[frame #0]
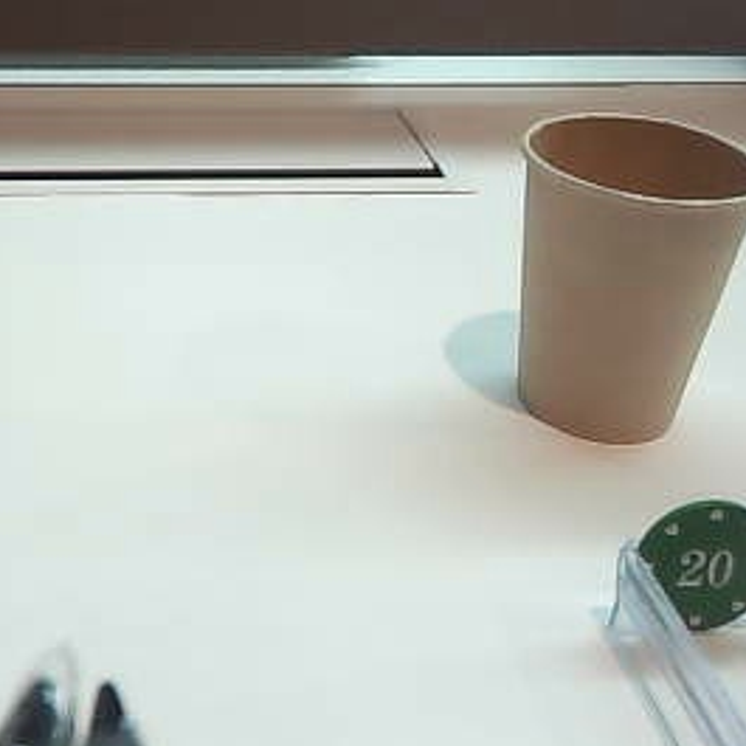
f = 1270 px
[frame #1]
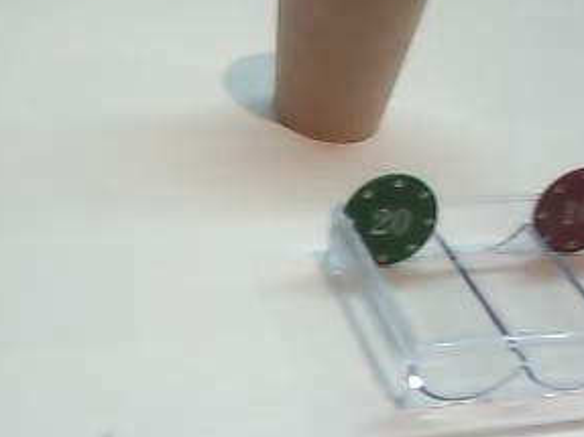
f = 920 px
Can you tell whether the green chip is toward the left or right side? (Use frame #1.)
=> Right.
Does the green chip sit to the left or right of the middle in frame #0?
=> Right.
